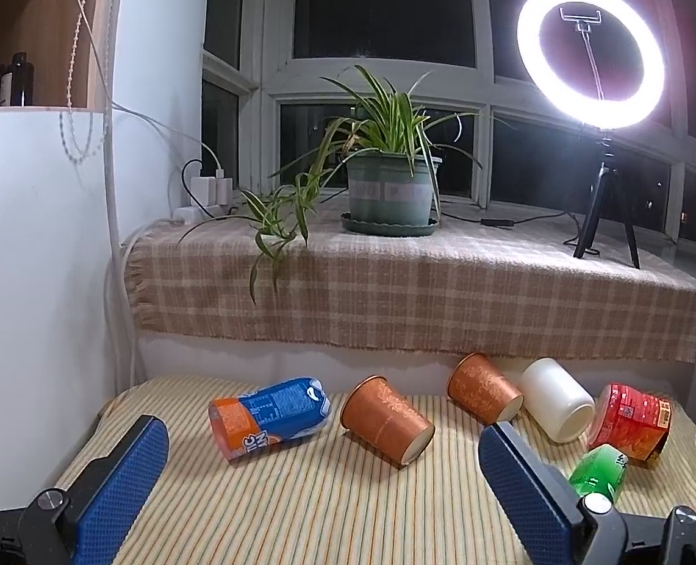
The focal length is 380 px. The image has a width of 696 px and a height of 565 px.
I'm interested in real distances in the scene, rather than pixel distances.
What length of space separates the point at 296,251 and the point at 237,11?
99.3 centimetres

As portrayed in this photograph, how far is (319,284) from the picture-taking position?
460mm

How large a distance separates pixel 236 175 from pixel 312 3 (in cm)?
65.4

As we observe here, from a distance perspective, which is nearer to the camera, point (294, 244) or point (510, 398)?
point (510, 398)

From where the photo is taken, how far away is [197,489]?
0.994 feet

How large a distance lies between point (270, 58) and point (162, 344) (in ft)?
3.17

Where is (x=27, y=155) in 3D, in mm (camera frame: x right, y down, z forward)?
(-341, -151, 280)

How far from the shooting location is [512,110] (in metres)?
1.04

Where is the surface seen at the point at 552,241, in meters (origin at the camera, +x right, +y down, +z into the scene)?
(0.370, -0.081, 0.608)

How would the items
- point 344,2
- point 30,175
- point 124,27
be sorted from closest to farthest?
point 30,175 < point 124,27 < point 344,2

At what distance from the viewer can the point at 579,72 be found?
1.462 feet

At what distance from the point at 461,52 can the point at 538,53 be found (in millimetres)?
678

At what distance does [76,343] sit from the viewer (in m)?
0.39

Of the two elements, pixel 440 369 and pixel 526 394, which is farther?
pixel 440 369

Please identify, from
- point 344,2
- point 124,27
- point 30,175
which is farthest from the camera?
point 344,2

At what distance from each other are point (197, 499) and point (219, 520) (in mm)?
35

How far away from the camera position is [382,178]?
0.51 meters

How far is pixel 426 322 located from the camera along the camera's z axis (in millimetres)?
465

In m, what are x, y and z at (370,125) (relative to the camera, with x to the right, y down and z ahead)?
(0.034, -0.218, 0.492)

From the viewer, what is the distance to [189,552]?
0.756ft

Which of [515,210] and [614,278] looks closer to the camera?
[614,278]

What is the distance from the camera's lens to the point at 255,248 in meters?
0.45

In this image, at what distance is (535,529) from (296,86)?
3.996 ft
